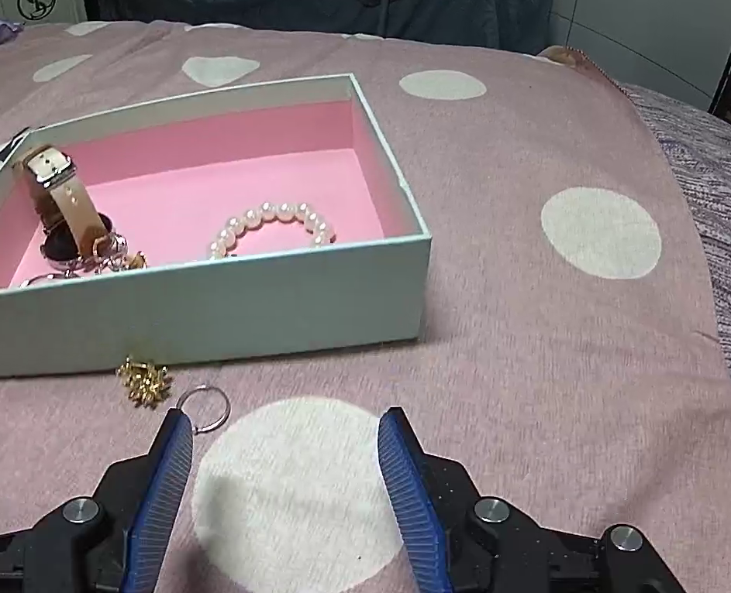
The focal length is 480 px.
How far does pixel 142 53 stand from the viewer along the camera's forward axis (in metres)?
0.408

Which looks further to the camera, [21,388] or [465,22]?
[465,22]

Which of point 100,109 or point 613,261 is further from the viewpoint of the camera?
point 100,109

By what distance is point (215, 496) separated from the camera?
134 mm

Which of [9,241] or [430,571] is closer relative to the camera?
[430,571]

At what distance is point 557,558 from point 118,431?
14.4 centimetres

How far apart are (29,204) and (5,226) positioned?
0.029m

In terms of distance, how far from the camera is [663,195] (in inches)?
9.19

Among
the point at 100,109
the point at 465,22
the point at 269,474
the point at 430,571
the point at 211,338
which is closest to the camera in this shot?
the point at 430,571

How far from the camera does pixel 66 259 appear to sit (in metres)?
0.202

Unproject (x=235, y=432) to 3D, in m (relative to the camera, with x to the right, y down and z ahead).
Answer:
(-0.042, 0.046, 0.151)

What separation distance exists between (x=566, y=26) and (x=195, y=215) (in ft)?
4.250

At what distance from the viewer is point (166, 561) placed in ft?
0.383

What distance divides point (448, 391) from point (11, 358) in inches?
6.69

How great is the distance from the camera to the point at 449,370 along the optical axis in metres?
0.171

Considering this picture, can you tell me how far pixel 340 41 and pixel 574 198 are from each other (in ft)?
1.043

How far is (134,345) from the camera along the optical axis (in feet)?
0.516

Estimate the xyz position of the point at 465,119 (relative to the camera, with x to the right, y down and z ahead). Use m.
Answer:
(0.071, -0.119, 0.306)

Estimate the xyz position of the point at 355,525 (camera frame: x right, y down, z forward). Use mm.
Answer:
(-1, 68, 130)

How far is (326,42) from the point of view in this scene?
439 mm

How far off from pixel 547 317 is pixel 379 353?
73 mm

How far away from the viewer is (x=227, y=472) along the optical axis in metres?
0.140

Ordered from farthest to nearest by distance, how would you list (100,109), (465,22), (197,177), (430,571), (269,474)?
(465,22) > (100,109) > (197,177) > (269,474) > (430,571)
